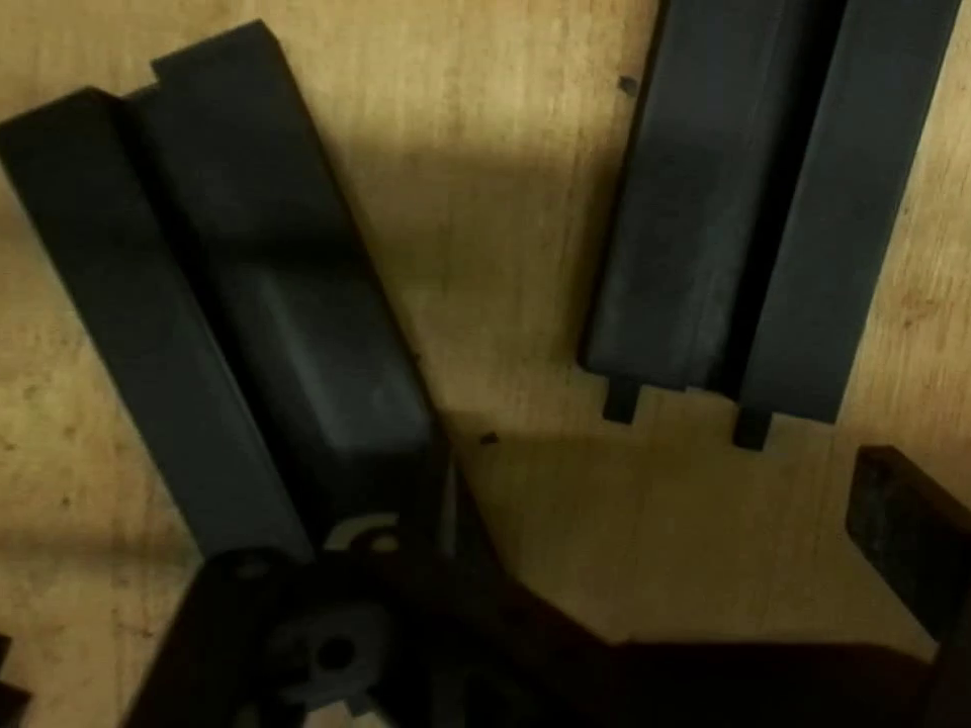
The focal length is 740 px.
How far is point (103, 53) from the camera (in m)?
0.17
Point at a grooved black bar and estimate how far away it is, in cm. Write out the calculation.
Position in the image: (892, 43)
Opposite edges: (796, 187), (895, 215)
Size in pixels = sqrt((895 - 796)^2 + (215 - 187)^2) = 103 px
True size ≈ 2.4 cm
Distance from the camera = focal length * true size / size in pixels = 740 * 2.4 / 103 = 17.2 cm
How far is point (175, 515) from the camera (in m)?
0.19
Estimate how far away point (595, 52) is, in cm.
17.5
